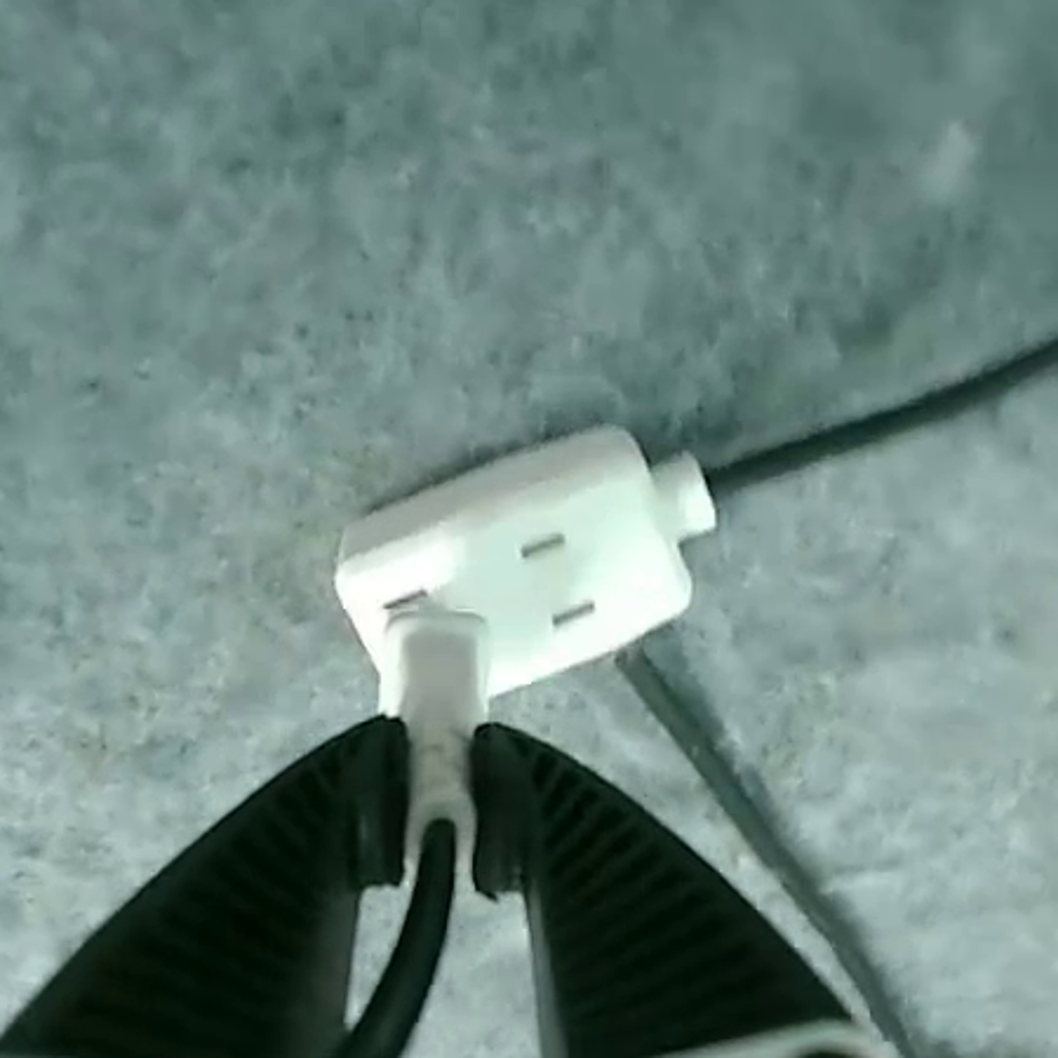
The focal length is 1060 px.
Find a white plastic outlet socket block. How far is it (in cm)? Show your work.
Position in the image: (548, 544)
Endpoints: (359, 634), (709, 495)
Apparent size = sqrt((709 - 359)^2 + (634 - 495)^2) = 377 px
Physical size ≈ 5.6 cm
Depth = focal length * physical size / apparent size = 1060 * 5.6 / 377 = 15.7 cm
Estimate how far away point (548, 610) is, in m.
0.16
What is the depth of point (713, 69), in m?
0.14
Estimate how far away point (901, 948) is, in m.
0.21
